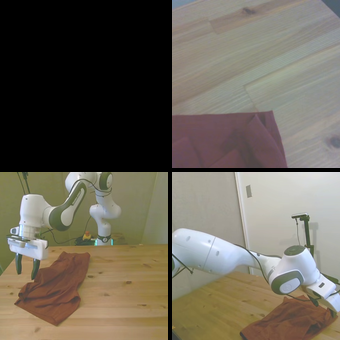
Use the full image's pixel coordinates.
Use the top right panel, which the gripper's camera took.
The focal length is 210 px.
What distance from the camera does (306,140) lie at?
0.244m

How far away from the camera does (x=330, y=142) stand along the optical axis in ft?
0.797

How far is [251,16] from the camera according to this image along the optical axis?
343 millimetres

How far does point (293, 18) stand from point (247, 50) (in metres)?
0.096

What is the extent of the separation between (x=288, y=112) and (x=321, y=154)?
0.189 ft

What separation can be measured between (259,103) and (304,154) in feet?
0.257

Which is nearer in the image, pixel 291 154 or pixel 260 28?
pixel 291 154

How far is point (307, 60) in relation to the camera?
30.0 centimetres

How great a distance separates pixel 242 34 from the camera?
32.3 centimetres

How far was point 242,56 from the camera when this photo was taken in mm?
302

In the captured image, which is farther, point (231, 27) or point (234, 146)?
point (231, 27)

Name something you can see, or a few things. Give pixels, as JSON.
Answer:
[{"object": "shorts", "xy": [210, 143]}]

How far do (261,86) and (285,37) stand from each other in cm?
9.1

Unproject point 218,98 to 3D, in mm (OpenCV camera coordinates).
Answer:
(-47, 18, 268)

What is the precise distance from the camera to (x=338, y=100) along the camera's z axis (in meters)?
0.269

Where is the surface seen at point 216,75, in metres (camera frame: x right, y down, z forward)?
(-0.053, -0.011, 0.285)

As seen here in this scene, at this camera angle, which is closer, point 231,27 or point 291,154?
point 291,154

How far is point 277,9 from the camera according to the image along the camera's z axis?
351 millimetres
